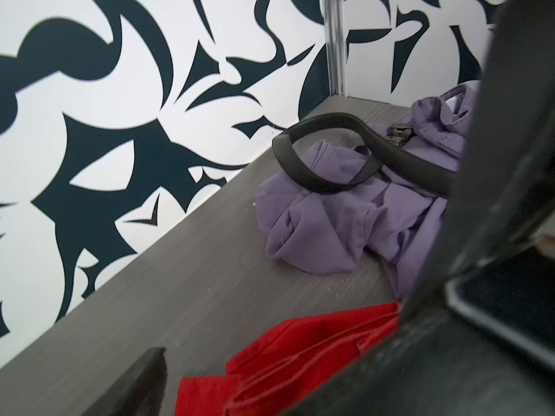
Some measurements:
Q1. How far do the arm's fingertips sit from the red waistband near (266, 378)?
A1. 1.9cm

